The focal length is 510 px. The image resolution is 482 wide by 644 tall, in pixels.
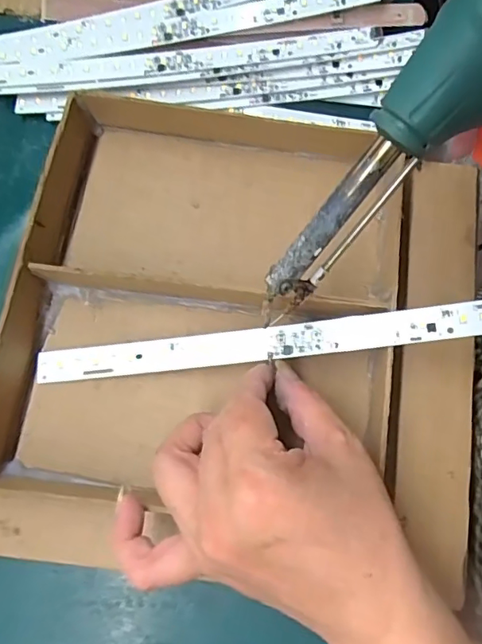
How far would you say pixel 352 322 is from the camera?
264 millimetres

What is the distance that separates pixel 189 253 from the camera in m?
0.313

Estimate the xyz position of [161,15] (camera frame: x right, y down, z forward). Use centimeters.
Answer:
(-5.1, -20.2, 33.0)

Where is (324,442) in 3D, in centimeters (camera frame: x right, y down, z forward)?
(3.9, 5.3, 23.1)

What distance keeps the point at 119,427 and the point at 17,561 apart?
8.1cm

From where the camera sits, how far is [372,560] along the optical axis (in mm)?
201

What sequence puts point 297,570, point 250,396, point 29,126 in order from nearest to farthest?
1. point 297,570
2. point 250,396
3. point 29,126

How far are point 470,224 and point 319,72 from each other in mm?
140

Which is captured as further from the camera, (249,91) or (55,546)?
(249,91)

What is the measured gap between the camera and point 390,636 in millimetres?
203

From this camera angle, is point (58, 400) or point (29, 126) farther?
point (29, 126)

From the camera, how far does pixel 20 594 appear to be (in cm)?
28.5

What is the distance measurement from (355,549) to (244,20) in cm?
31.3

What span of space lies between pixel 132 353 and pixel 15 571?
4.78 inches

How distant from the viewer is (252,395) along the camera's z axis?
23.3 cm

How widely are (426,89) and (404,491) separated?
8.05 inches

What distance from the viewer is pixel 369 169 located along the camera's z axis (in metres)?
0.201

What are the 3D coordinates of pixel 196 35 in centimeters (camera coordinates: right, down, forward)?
(-2.8, -18.8, 32.7)

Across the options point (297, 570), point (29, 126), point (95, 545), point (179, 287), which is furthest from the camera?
point (29, 126)

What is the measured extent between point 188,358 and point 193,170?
0.121m

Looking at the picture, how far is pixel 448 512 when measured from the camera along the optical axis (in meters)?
0.271

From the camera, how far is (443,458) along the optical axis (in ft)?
0.904

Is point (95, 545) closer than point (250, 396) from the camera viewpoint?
No
